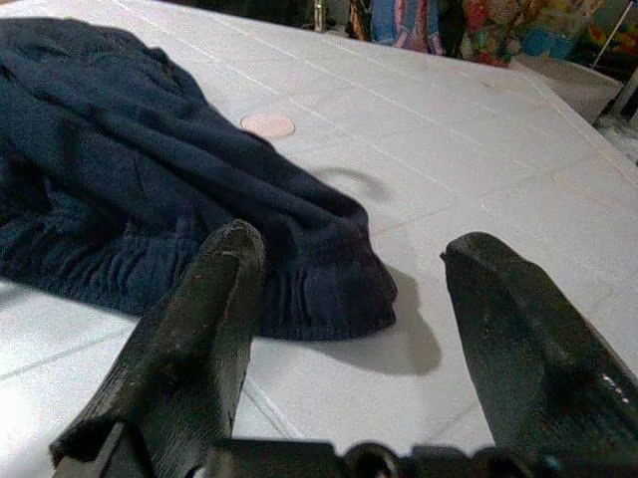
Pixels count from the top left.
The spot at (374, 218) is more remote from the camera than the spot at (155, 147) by 0.07 m.
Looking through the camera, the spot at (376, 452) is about 0.05 m away.
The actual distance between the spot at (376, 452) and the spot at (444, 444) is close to 0.14 m.
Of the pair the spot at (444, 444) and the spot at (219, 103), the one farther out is the spot at (219, 103).
